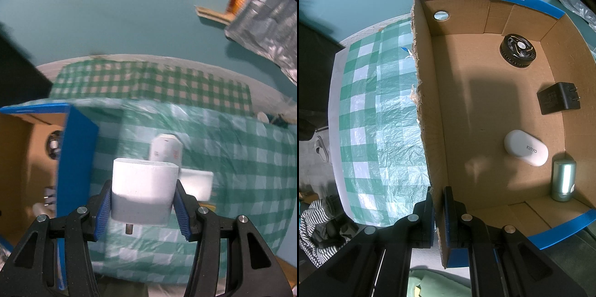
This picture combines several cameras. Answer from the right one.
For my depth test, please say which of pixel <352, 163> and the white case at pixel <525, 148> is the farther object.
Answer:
Comparing how far pixel <352, 163> and the white case at pixel <525, 148> are from the camera, the farther is pixel <352, 163>.
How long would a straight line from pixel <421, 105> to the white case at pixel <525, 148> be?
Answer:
From pixel <421, 105> to the white case at pixel <525, 148> it is 5.9 inches.
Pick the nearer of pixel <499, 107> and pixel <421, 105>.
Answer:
Of pixel <499, 107> and pixel <421, 105>, the shallower in depth is pixel <421, 105>.
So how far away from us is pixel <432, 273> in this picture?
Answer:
The image puts pixel <432, 273> at a depth of 17.6 inches.
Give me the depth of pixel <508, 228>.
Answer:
The distance between the lens and pixel <508, 228> is 2.6 inches.
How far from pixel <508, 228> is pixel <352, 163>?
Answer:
distance from pixel <352, 163> to pixel <508, 228> is roughly 9.9 inches
